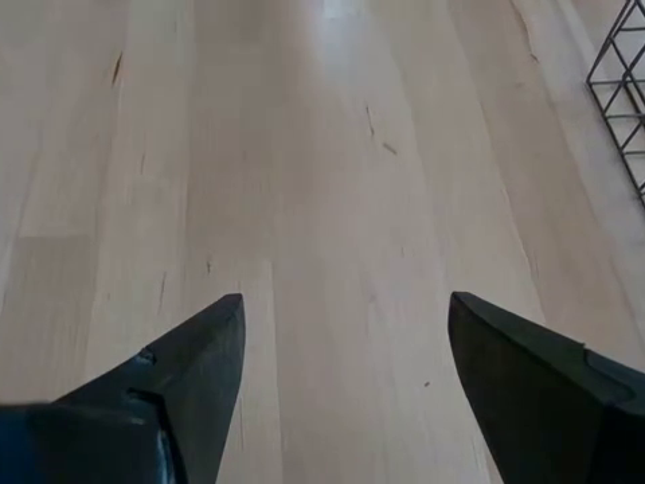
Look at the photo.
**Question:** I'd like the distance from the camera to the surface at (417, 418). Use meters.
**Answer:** 0.208 meters

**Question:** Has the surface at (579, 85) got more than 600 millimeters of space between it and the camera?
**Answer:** Nope

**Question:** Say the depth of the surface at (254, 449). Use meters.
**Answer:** 0.198 meters

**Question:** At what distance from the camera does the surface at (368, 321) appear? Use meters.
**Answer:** 0.225 meters

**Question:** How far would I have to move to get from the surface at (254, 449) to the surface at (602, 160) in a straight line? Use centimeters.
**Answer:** 26.3 centimeters

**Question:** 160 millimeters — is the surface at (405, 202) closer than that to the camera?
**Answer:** Nope

